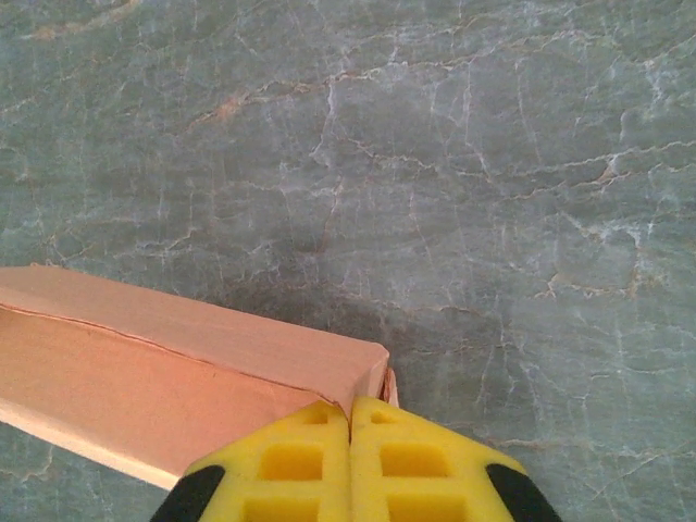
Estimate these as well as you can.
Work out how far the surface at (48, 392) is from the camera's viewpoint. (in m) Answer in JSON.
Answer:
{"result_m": 0.118}
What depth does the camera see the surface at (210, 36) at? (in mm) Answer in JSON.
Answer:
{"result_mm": 251}
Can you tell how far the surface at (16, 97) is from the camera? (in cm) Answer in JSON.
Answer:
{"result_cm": 29.2}
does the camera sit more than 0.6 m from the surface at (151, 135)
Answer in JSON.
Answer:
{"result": false}
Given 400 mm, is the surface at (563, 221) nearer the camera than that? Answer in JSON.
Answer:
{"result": true}
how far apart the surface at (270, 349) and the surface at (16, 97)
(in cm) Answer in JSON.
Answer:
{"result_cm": 30.8}
